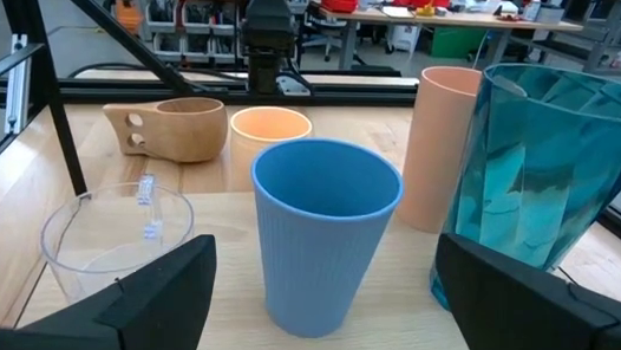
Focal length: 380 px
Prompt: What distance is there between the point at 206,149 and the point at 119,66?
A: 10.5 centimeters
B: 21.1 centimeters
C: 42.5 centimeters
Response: C

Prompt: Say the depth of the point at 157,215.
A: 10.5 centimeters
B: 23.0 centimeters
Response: B

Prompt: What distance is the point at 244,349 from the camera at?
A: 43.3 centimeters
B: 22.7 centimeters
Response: B

